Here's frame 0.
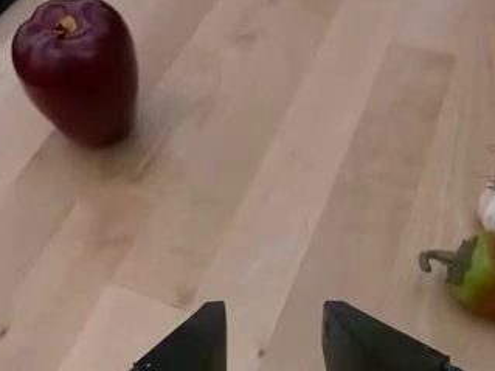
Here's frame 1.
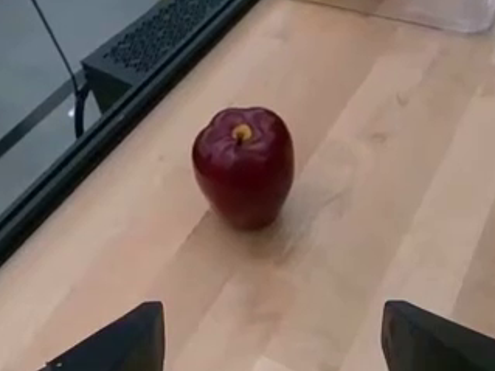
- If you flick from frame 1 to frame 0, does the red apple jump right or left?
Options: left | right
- left
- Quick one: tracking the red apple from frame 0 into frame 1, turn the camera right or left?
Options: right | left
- right
